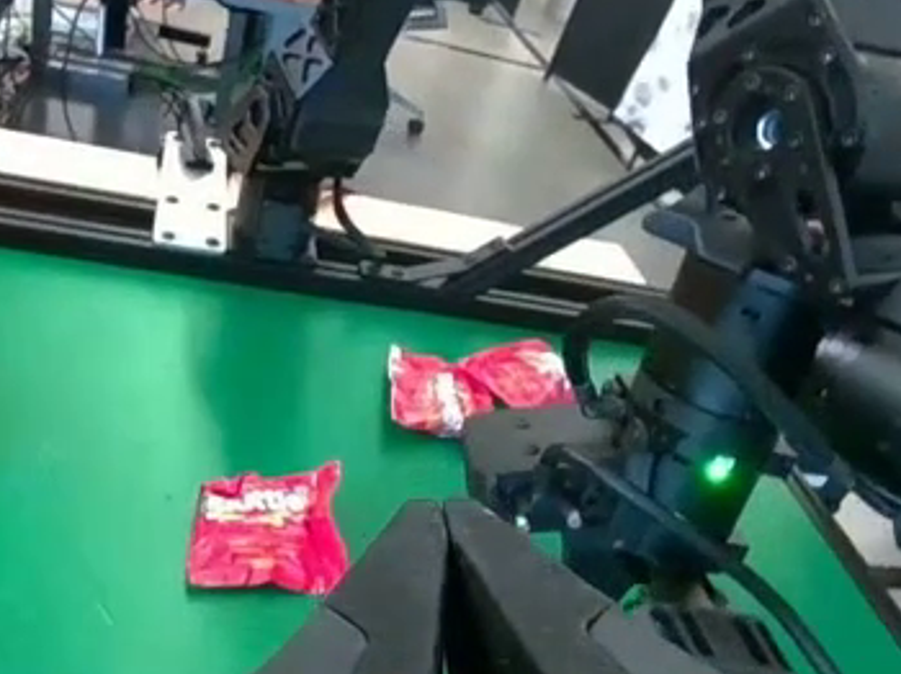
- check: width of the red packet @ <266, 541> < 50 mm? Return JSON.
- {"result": false}
